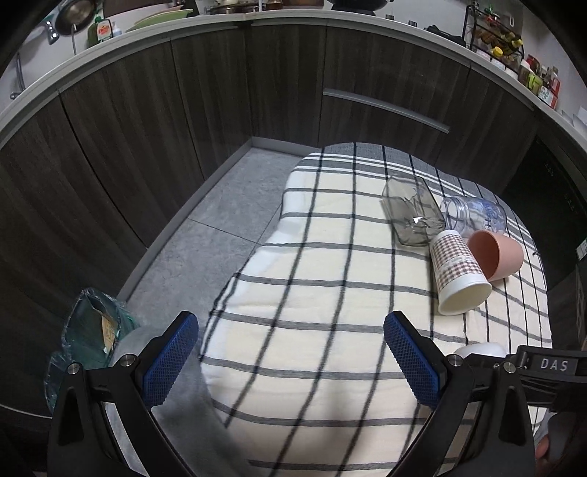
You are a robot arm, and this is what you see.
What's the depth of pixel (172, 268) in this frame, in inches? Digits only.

31.9

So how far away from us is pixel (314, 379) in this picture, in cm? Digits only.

19.1

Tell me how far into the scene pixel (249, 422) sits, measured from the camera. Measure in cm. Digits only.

16.4

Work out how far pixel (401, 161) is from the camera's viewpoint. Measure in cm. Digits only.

40.0

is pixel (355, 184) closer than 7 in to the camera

No

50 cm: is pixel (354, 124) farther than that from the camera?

Yes

